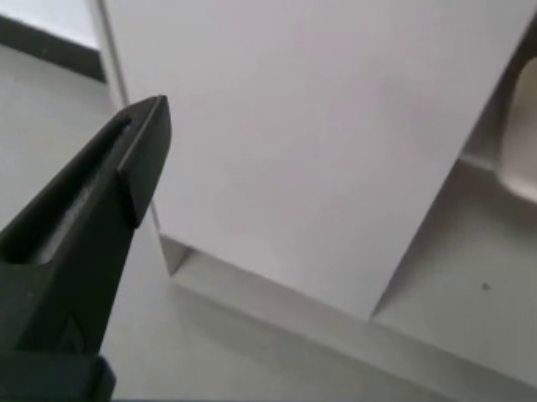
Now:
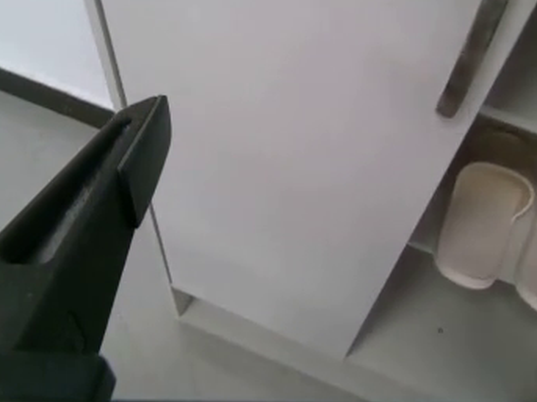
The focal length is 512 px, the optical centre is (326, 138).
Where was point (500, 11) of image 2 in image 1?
out of view
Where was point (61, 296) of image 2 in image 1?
on the gripper
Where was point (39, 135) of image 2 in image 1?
[13, 80]
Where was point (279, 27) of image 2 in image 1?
out of view
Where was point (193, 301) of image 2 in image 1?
[189, 255]
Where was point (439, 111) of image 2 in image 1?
out of view
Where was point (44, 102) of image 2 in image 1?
[20, 45]
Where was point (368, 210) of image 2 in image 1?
[428, 61]
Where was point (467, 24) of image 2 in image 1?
out of view
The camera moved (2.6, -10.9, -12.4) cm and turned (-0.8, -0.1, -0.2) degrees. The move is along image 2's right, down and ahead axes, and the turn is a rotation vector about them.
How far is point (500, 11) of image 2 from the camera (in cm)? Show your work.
Match in image 1: out of view, so can't triangulate
Depth ≈ 25.2 cm
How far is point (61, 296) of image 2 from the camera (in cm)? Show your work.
Match in image 1: it moves with the camera, so can't triangulate
Depth ≈ 7.5 cm
